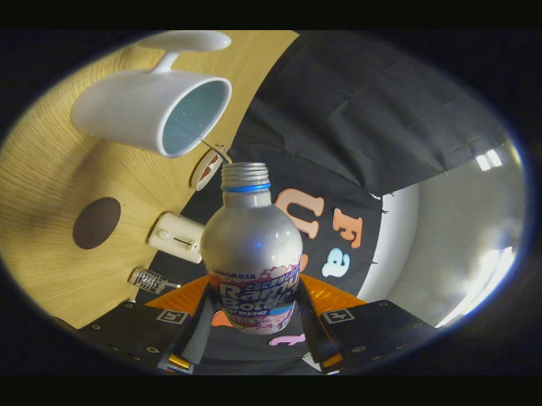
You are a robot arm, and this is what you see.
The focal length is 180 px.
30 cm: is the round dark brown coaster seen at (96,223) farther than that from the camera? Answer: no
Of the silver bottle seen at (251,248) and point (286,127), which one is farther from the camera? Answer: point (286,127)
Does point (148,227) or the white cup seen at (150,110) sit farther from the camera? Answer: point (148,227)
